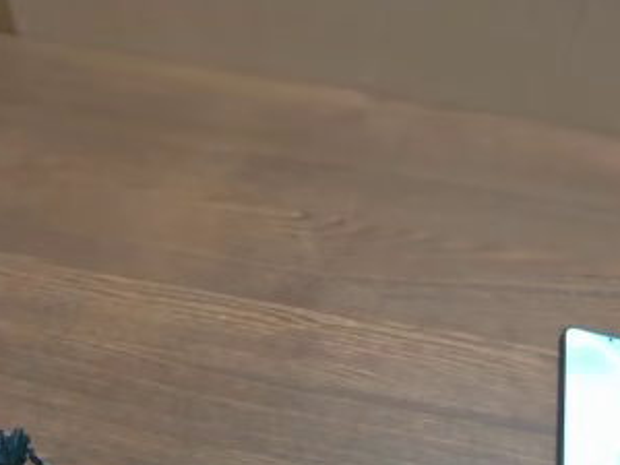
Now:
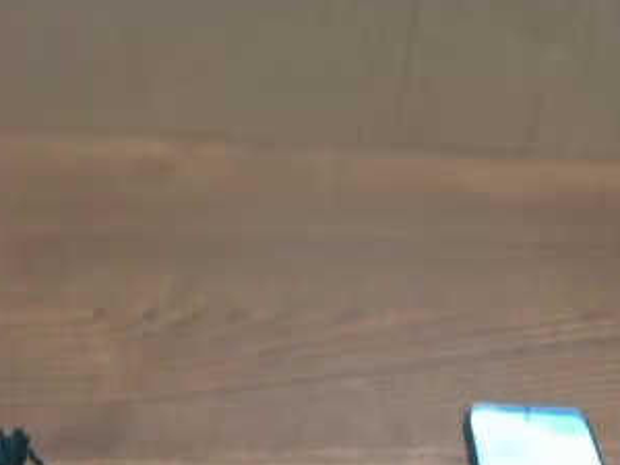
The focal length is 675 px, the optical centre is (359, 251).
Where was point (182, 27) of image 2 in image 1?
[387, 4]
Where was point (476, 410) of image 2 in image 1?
[571, 329]
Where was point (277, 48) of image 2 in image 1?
[461, 27]
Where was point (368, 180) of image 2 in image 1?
[519, 145]
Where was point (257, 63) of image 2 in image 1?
[442, 37]
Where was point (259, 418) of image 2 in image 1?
[411, 304]
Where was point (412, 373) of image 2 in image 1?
[528, 294]
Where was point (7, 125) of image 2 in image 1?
[243, 67]
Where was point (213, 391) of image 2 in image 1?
[381, 281]
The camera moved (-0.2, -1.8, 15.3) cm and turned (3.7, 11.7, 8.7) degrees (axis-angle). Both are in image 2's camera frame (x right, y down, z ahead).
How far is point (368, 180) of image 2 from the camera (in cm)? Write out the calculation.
Match in image 1: (519, 145)
Lens distortion: small
Corrected for the turn = (519, 145) rotated by (-3.7, -11.7, -8.7) degrees = (364, 179)
Parallax in x = 364 - 368 = -4 px, too small to triangulate
Depth ≈ 63.8 cm
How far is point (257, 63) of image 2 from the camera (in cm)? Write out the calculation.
Match in image 1: (442, 37)
Lens distortion: small
Corrected for the turn = (442, 37) rotated by (-3.7, -11.7, -8.7) degrees = (274, 84)
Parallax in y = 84 - 63 = 21 px
Pixels from centre = 84 - 251 = -167 px
Depth = (focal length × move down - pixels from centre × move ahead) / parallax = (675 × (-1.8) - (-167) × 15.3) / 21 = (-1215 - (-2555.1)) / 21 = 1340.1 / 21 = 63.8 cm
